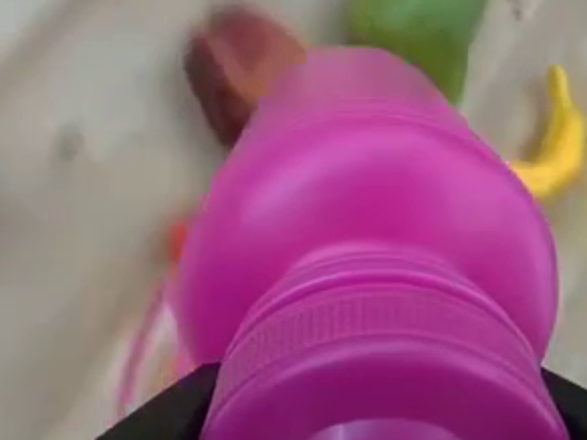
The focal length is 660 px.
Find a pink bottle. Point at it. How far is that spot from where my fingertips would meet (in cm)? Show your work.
Where the fingertips would meet: at (372, 386), depth ≈ 11.0 cm
Pink bottle: at (368, 295), depth ≈ 8.4 cm
Ahead = object depth − fingertip depth = 8.4 − 11.0 = -2.6 cm
Right of the fingertips ≈ -0.3 cm
Down from the fingertips ≈ -1.6 cm
Total distance = √(ahead² + right² + down²) = √((-2.6)² + (-0.3)² + (-1.6)²) = 3.1 cm
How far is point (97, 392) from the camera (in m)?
0.313
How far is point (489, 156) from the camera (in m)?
0.112
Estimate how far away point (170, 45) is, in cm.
34.3
